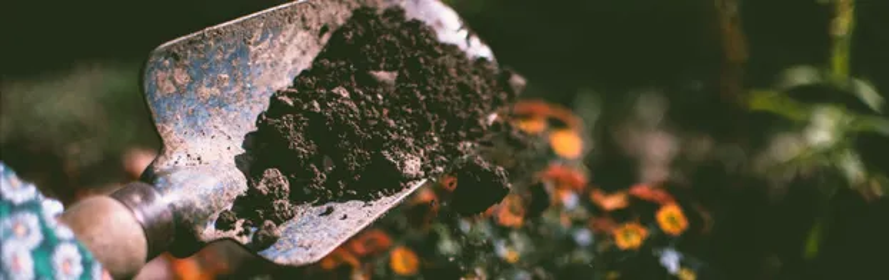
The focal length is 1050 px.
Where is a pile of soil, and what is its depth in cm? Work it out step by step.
Position in the image: (372, 120)
Endpoints: (217, 220), (492, 63)
Size in pixels = √((492 - 217)² + (220 - 63)²) = 317 px
Physical size ≈ 15.8 cm
Depth = focal length · physical size / size in pixels = 1050 · 15.8 / 317 = 52.3 cm
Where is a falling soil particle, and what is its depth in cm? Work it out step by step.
Position in the image: (478, 186)
Endpoints: (455, 210), (496, 166)
Size in pixels = √((496 - 455)² + (210 - 166)²) = 60 px
Physical size ≈ 2.9 cm
Depth = focal length · physical size / size in pixels = 1050 · 2.9 / 60 = 50.8 cm
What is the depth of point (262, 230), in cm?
47.7
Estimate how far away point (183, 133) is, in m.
0.489
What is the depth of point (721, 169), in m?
0.743
